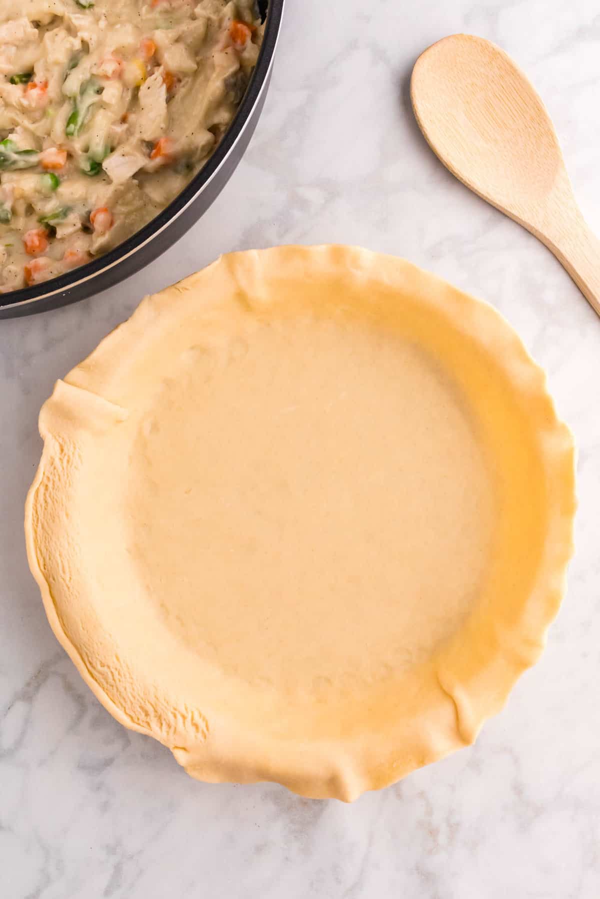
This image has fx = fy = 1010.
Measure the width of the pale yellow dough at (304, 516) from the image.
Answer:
10.0 in
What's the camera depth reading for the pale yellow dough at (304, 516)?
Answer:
18.6 in
